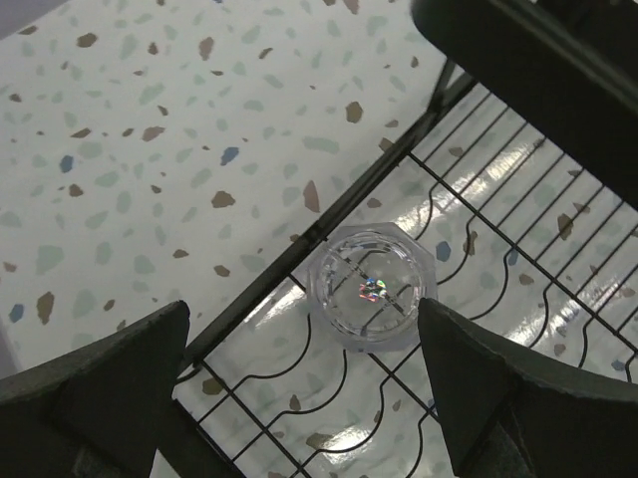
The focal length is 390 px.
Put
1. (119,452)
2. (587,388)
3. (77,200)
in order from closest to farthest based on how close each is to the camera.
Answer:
(587,388) → (119,452) → (77,200)

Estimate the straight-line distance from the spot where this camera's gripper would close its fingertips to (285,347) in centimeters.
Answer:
15.8

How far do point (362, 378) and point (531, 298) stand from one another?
142 millimetres

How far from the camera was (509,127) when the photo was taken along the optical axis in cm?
31.0

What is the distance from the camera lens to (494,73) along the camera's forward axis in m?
0.072

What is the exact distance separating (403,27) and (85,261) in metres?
0.334

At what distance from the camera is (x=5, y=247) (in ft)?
1.080

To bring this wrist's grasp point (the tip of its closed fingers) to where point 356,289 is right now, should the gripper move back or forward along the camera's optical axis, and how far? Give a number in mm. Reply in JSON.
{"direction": "forward", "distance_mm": 47}

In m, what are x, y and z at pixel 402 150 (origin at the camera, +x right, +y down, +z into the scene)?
(0.048, -0.057, 0.243)

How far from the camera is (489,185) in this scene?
30.5cm

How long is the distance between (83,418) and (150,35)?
1.193 feet

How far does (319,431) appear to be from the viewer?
0.285 m

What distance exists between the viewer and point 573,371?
0.080m

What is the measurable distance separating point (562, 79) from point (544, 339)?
27.5cm

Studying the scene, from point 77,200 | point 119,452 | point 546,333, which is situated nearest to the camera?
point 119,452

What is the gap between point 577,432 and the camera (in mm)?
56

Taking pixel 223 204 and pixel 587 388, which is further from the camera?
pixel 223 204

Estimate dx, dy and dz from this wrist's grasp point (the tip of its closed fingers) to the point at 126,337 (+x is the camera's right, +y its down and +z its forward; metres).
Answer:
(-0.047, 0.002, -0.042)

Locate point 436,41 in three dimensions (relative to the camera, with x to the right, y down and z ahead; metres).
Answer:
(0.022, -0.040, 0.077)

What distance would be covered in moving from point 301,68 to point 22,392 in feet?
1.038

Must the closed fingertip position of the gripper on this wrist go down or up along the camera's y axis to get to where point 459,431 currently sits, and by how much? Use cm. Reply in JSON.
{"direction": "down", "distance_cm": 2.8}

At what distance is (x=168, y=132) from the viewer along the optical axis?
0.333 m

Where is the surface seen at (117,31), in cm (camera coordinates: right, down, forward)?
(-19.0, -19.3, 35.1)

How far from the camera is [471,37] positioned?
0.229 ft

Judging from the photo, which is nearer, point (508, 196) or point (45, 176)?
point (508, 196)

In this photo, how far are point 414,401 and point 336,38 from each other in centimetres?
30.2

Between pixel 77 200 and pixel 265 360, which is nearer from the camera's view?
pixel 265 360
